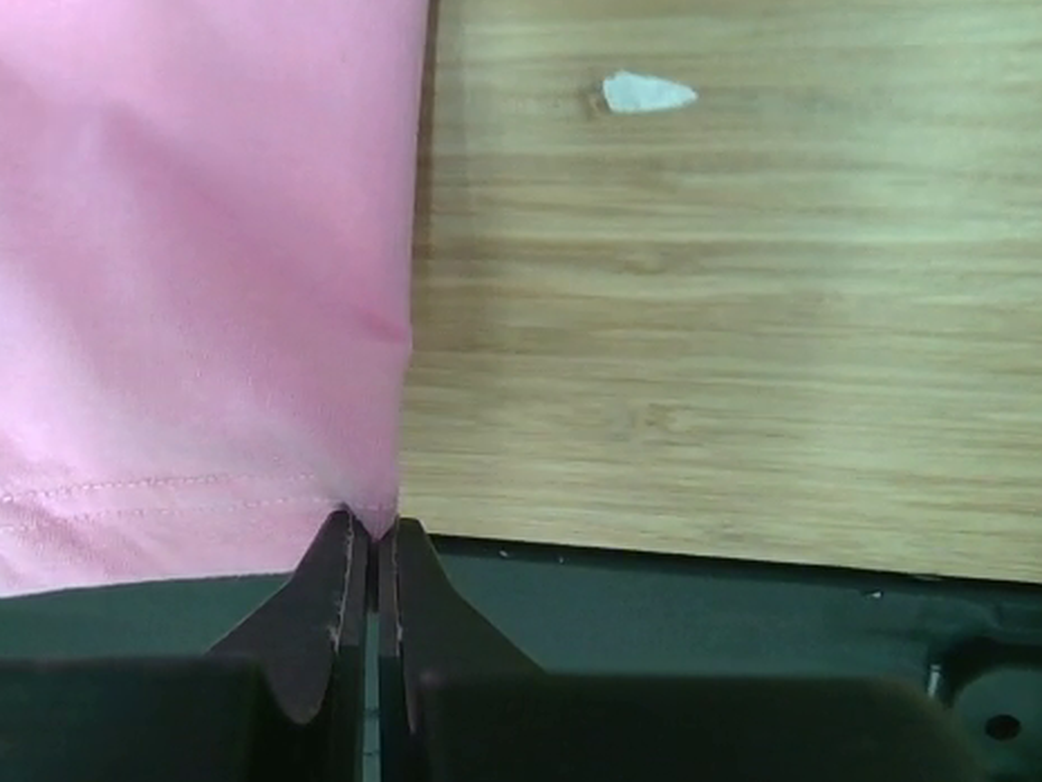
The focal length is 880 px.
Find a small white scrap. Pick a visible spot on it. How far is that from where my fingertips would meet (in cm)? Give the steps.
Where the fingertips would meet: at (376, 544), depth ≈ 14.9 cm
Small white scrap: at (630, 92), depth ≈ 16.0 cm
Forward = object depth - fingertip depth = 16.0 - 14.9 = 1.1 cm
Right of the fingertips ≈ 4.6 cm
Down from the fingertips ≈ -8.1 cm
Straight-line distance = √(forward² + right² + down²) = √(1.1² + 4.6² + (-8.1)²) = 9.4 cm
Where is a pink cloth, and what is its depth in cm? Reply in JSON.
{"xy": [43, 191], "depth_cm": 16.3}
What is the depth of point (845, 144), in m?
0.155
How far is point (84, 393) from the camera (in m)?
0.153
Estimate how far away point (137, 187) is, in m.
0.161
